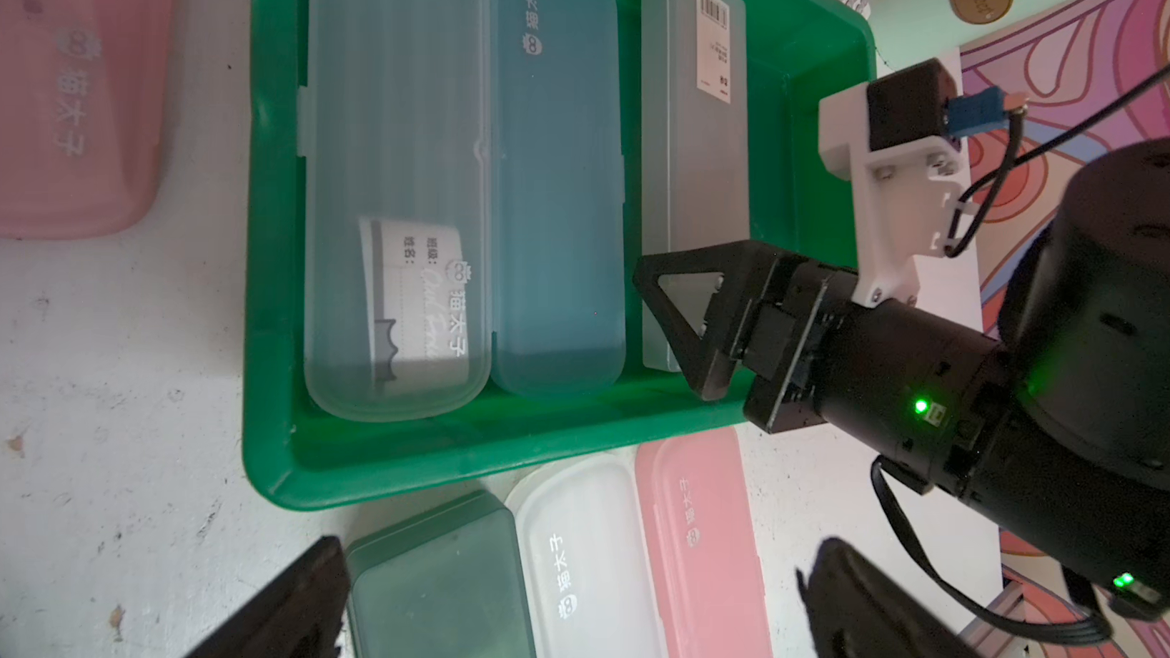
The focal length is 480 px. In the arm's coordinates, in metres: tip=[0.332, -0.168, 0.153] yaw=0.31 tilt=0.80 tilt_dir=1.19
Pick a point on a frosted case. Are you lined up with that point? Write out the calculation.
Frosted case: at (394, 131)
Spot straight below the gripper: (445, 479)
Gap right in the image ≈ -0.014 m
Gap up in the image ≈ 0.122 m
Image right, in the arm's axes = (cos(yaw), sin(yaw)) = (cos(0.31), sin(0.31)) = (0.952, 0.305)
Image up, in the arm's axes = (-sin(yaw), cos(yaw)) = (-0.305, 0.952)
Move = gap right · image right + gap up · image up = -0.014 · (0.952, 0.305) + 0.122 · (-0.305, 0.952) = (-0.051, 0.112) m
New position = tip + move = (0.332, -0.168) + (-0.051, 0.112) = (0.281, -0.056) m
Distance to move = √((-0.051)² + 0.112²) = 0.123 m
Lined up (within 0.02 m)? 0.123 ≥ 0.02, so no
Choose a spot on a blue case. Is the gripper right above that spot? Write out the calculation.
Blue case: at (556, 169)
Spot straight below the gripper: (445, 479)
Gap right in the image ≈ 0.069 m
Gap up in the image ≈ 0.128 m
Image right, in the arm's axes = (cos(yaw), sin(yaw)) = (cos(0.31), sin(0.31)) = (0.952, 0.305)
Image up, in the arm's axes = (-sin(yaw), cos(yaw)) = (-0.305, 0.952)
Move = gap right · image right + gap up · image up = 0.069 · (0.952, 0.305) + 0.128 · (-0.305, 0.952) = (0.027, 0.143) m
New position = tip + move = (0.332, -0.168) + (0.027, 0.143) = (0.359, -0.025) m
Distance to move = √(0.027² + 0.143²) = 0.146 m
Lined up (within 0.02 m)? 0.146 ≥ 0.02, so no
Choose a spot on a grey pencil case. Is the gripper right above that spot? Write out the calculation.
Grey pencil case: at (692, 169)
Spot straight below the gripper: (445, 479)
Gap right in the image ≈ 0.143 m
Gap up in the image ≈ 0.134 m
Image right, in the arm's axes = (cos(yaw), sin(yaw)) = (cos(0.31), sin(0.31)) = (0.952, 0.305)
Image up, in the arm's axes = (-sin(yaw), cos(yaw)) = (-0.305, 0.952)
Move = gap right · image right + gap up · image up = 0.143 · (0.952, 0.305) + 0.134 · (-0.305, 0.952) = (0.095, 0.171) m
New position = tip + move = (0.332, -0.168) + (0.095, 0.171) = (0.427, 0.003) m
Distance to move = √(0.095² + 0.171²) = 0.196 m
Lined up (within 0.02 m)? 0.196 ≥ 0.02, so no
